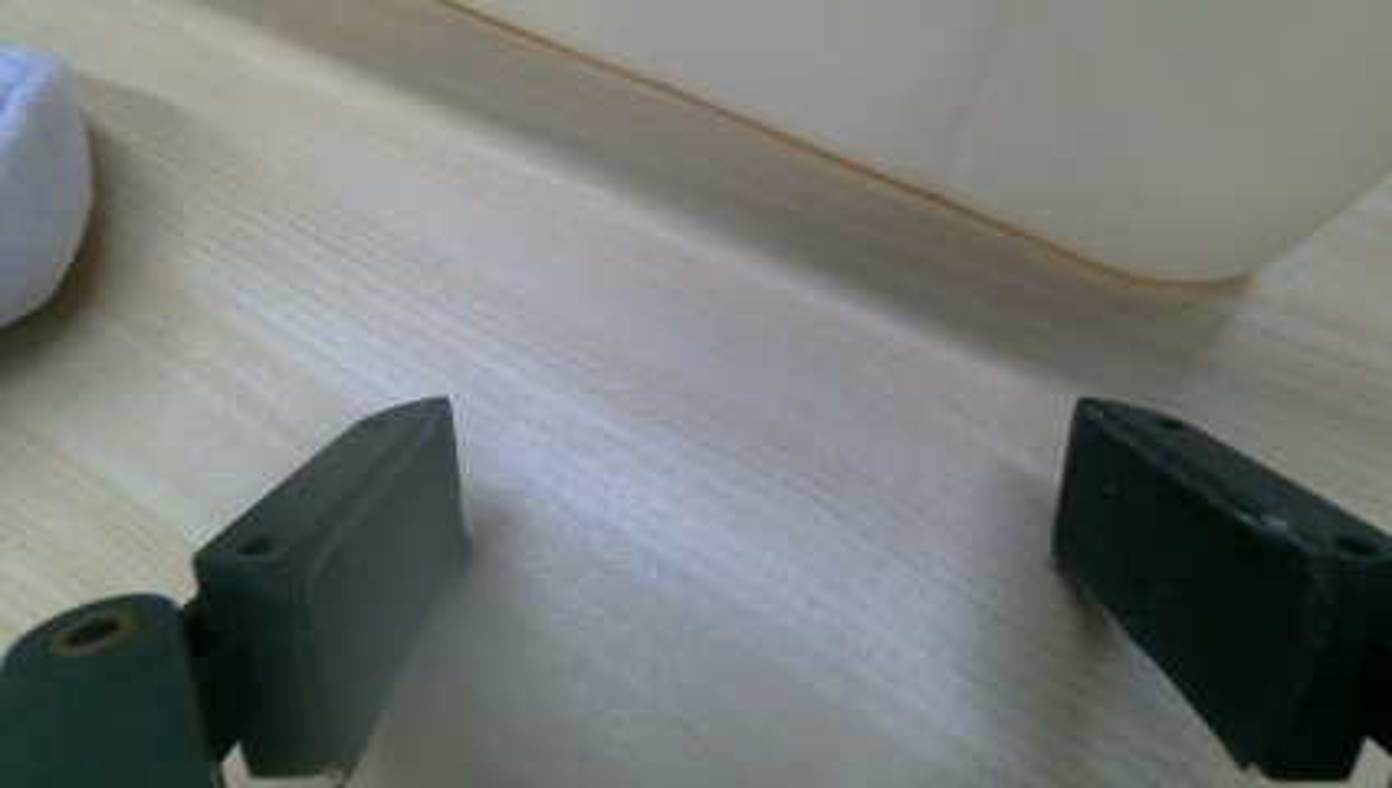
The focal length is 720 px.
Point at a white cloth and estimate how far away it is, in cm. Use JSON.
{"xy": [44, 172], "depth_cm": 11.3}
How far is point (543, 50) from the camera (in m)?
0.149
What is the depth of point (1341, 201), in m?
0.095
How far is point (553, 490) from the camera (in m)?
0.103
